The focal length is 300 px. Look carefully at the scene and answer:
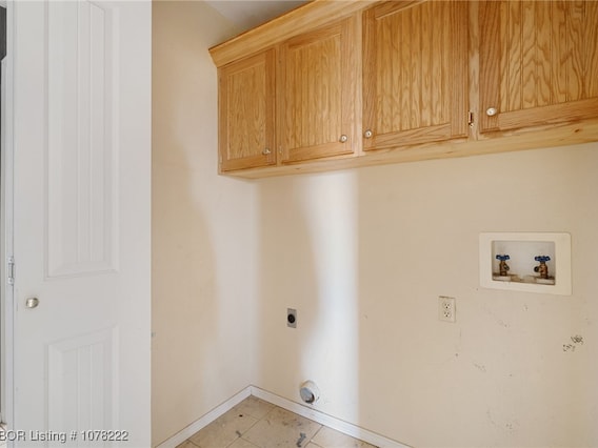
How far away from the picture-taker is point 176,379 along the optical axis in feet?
5.37

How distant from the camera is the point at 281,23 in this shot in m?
1.50

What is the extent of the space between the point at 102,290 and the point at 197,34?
1.53 metres

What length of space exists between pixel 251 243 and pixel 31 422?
4.53 ft

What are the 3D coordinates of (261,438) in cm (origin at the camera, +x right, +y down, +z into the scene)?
(-21, 120, 166)

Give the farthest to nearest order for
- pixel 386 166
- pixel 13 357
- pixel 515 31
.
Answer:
pixel 386 166
pixel 515 31
pixel 13 357

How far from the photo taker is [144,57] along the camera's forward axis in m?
1.12

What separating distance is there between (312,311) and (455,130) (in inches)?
49.5

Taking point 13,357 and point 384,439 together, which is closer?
point 13,357

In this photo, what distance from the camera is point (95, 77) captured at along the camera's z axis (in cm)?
99

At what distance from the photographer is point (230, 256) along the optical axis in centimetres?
195

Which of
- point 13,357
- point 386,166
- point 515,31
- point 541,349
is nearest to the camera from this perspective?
point 13,357

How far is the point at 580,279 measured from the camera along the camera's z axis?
3.76ft

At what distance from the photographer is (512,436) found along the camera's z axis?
1.28 meters

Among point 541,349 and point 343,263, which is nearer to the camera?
point 541,349

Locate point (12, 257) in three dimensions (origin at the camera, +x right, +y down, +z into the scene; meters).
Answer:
(-0.80, 0.09, 0.83)

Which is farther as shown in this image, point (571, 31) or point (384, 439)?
point (384, 439)

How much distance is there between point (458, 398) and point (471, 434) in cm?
16

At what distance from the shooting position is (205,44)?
1.77 metres

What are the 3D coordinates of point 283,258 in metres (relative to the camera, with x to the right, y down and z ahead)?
(-0.10, 0.22, 1.95)

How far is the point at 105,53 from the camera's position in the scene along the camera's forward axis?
101 centimetres

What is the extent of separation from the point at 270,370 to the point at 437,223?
57.0 inches

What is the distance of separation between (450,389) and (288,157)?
1.40 metres
